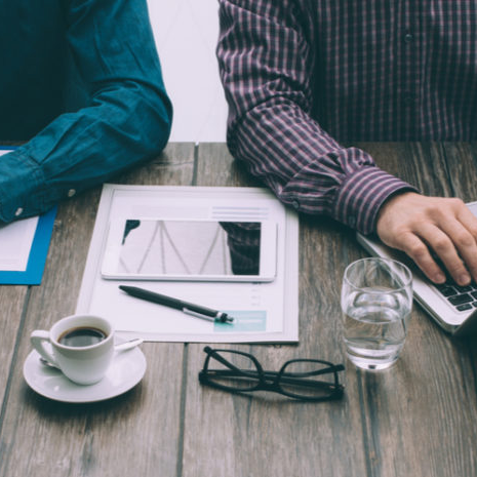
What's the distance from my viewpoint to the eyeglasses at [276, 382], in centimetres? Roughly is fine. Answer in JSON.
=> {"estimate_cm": 108}
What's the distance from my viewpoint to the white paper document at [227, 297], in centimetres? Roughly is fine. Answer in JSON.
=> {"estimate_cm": 120}
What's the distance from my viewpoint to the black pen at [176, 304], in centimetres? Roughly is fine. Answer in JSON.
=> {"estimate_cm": 118}
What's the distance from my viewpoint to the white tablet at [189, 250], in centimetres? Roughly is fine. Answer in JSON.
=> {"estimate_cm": 126}
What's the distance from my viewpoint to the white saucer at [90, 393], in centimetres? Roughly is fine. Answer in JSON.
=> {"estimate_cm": 106}
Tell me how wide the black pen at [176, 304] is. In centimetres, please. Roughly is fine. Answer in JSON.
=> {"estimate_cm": 1}
